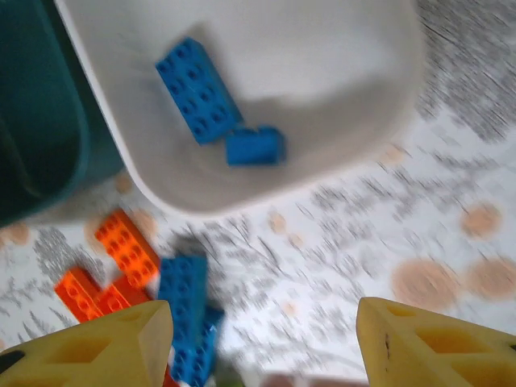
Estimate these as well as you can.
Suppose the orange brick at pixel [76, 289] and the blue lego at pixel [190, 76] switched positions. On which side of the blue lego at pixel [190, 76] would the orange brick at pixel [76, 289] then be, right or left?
right
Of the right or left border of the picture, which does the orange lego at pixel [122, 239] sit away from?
right
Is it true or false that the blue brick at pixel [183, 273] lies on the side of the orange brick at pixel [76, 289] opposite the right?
false
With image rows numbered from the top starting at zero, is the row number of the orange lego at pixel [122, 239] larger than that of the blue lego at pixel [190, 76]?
yes
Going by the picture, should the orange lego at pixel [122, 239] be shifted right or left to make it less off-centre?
right
